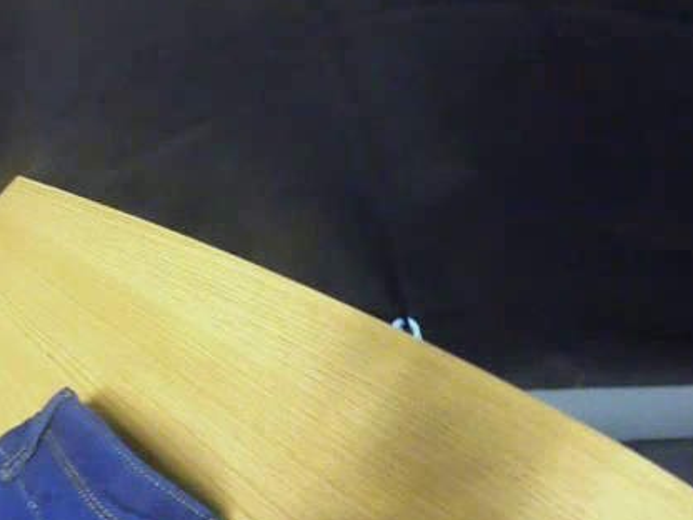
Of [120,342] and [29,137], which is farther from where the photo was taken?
[29,137]

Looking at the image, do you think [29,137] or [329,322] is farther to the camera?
[29,137]

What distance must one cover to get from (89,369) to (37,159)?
15.60 inches

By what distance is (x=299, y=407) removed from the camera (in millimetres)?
242

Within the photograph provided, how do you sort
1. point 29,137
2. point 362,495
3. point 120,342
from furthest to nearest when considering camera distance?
point 29,137 → point 120,342 → point 362,495

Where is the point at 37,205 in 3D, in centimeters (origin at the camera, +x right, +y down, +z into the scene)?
(-29.3, -7.0, 45.7)

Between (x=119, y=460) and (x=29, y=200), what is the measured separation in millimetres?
388

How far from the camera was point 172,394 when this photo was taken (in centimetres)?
26.5

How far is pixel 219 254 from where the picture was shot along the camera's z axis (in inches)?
13.00

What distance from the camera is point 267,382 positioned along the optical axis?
256 millimetres

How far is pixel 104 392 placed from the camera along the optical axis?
27.7cm

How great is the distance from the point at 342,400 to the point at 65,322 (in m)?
0.213

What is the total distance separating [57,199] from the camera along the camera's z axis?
450mm

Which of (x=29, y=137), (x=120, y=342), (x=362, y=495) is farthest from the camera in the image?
(x=29, y=137)

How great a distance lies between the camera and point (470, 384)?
0.231m

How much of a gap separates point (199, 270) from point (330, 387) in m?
0.131

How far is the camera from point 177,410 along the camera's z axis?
25.7cm

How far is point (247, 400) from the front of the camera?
251 millimetres

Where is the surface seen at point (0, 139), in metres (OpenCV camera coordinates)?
(-0.374, -0.177, 0.508)

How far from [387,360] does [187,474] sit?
114 mm

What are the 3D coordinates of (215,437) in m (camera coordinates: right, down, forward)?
(-0.060, 0.098, 0.240)

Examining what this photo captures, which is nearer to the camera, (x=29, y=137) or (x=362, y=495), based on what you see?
(x=362, y=495)
